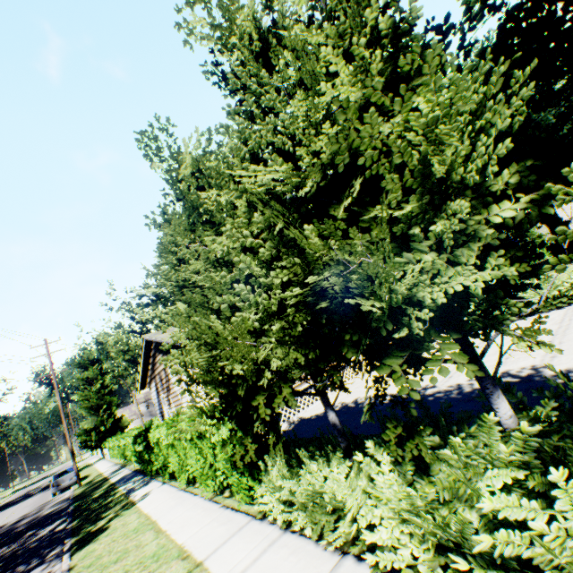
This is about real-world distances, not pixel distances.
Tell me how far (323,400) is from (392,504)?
1723mm

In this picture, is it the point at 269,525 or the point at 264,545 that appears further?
the point at 269,525

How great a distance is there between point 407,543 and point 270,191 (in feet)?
13.7

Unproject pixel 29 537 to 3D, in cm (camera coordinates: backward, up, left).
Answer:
(-1303, -1142, 1167)

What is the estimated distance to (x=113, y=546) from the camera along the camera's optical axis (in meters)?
7.44

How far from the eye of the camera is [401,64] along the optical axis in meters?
1.74

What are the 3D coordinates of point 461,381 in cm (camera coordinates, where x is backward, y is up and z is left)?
(-834, -278, -510)

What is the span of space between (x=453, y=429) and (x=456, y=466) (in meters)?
0.36

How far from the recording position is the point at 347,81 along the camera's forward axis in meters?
2.39

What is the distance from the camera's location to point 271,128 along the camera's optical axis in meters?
2.32

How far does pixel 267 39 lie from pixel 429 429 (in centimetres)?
466

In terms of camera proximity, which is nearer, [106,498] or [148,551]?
[148,551]

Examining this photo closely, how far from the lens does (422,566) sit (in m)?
2.84

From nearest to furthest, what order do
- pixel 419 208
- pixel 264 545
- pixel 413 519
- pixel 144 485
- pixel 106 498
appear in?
pixel 419 208 → pixel 413 519 → pixel 264 545 → pixel 144 485 → pixel 106 498

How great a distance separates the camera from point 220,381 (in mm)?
5043

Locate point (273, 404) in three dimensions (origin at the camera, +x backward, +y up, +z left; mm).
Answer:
(-4215, -1732, 191)

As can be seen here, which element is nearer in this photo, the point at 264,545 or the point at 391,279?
the point at 391,279

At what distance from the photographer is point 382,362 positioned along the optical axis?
2.57 metres

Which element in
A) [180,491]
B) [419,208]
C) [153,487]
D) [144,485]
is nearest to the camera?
[419,208]

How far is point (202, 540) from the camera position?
5754mm

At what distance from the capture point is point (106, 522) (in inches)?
385

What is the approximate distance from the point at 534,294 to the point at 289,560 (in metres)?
13.6

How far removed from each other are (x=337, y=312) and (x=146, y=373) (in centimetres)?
1911
